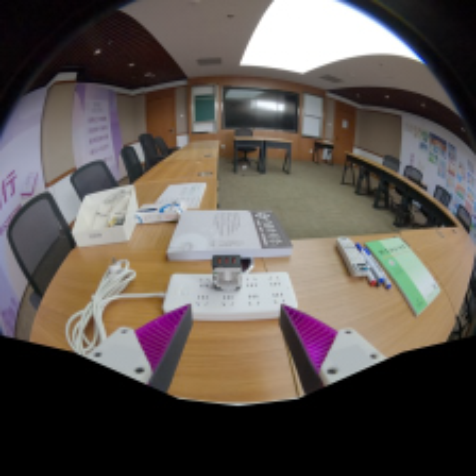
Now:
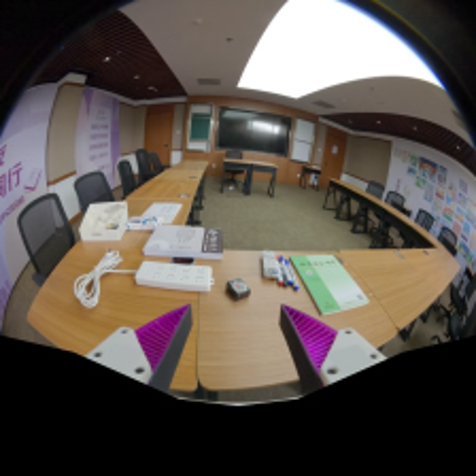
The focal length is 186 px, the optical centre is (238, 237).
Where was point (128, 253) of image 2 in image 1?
[144, 261]
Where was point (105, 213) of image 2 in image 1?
[105, 204]
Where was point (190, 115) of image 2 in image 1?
[192, 98]
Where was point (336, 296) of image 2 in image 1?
[420, 289]
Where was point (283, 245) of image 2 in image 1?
[312, 225]
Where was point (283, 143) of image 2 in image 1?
[292, 119]
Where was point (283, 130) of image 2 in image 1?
[291, 106]
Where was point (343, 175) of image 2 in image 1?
[355, 149]
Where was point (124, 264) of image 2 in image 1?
[139, 283]
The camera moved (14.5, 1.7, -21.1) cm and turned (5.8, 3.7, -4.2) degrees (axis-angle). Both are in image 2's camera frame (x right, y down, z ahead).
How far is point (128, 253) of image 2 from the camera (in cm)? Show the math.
Match in image 1: (144, 261)
Lens distortion: too large to triangulate
Depth by eye ≈ 58.5 cm
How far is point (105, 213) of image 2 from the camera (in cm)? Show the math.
Match in image 1: (105, 204)
Lens distortion: too large to triangulate
Depth by eye ≈ 65.8 cm
